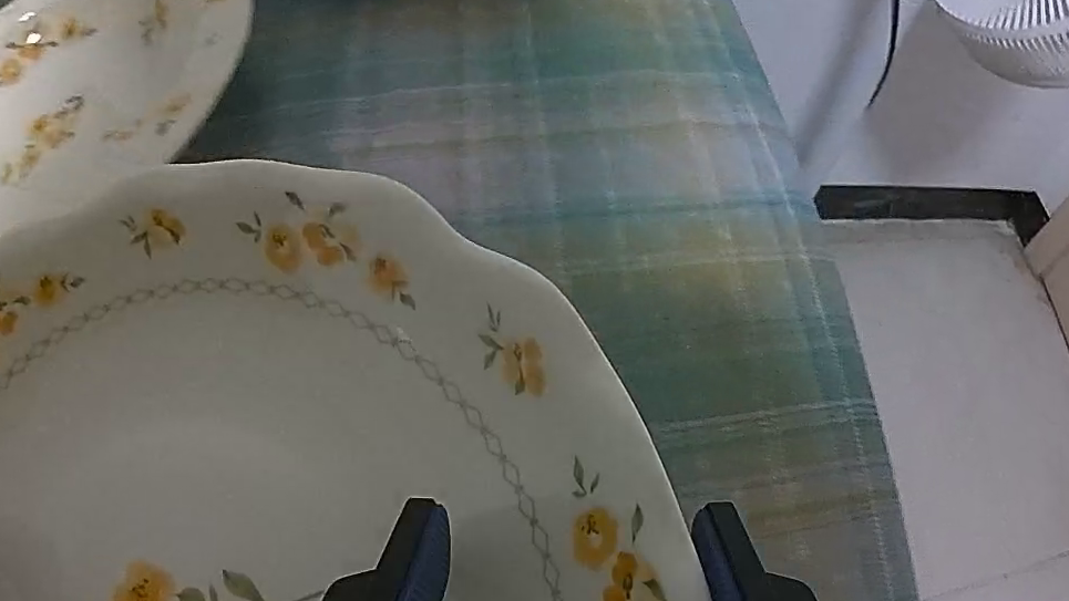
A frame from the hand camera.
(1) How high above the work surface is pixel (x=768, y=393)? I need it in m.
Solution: 0.000 m.
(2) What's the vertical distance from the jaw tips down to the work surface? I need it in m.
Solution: 0.031 m.
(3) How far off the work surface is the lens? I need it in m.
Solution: 0.164 m.
